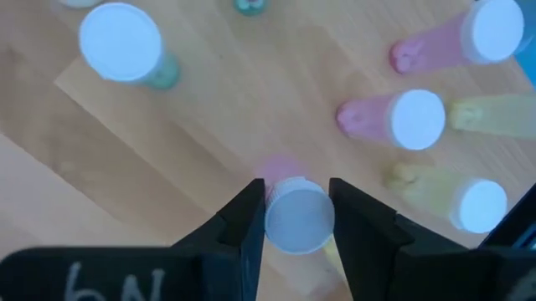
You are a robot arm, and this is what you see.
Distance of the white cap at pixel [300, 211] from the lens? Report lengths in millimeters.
94

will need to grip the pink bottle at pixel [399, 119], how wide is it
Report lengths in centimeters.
2.2

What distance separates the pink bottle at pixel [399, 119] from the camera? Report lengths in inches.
4.6

